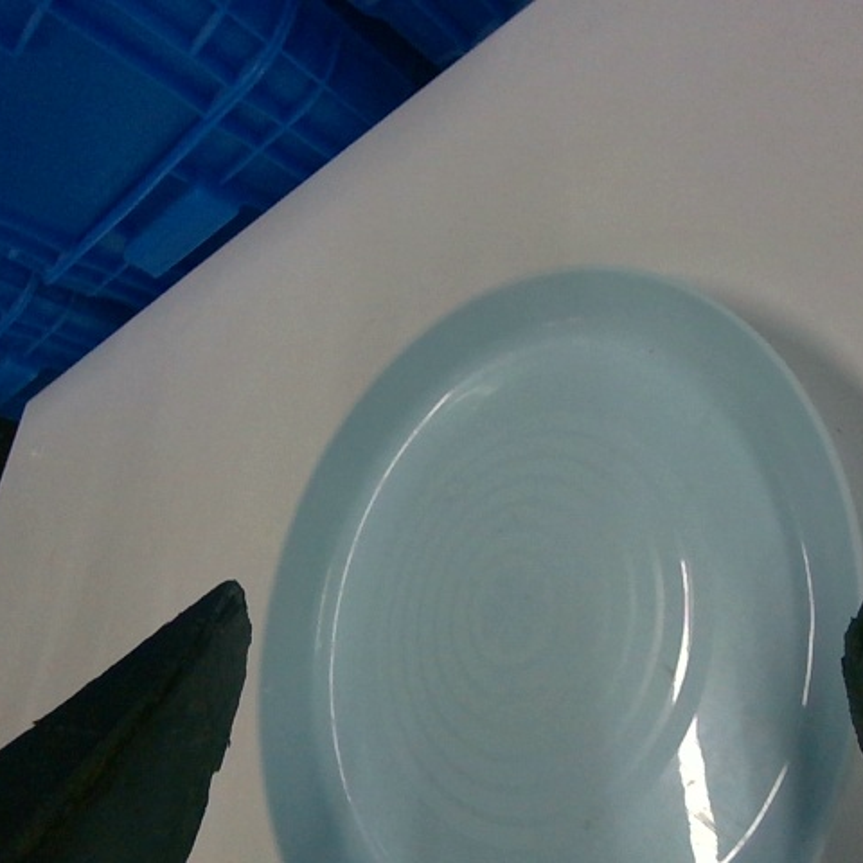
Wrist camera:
With the gripper as reference, the tray sits to the right.
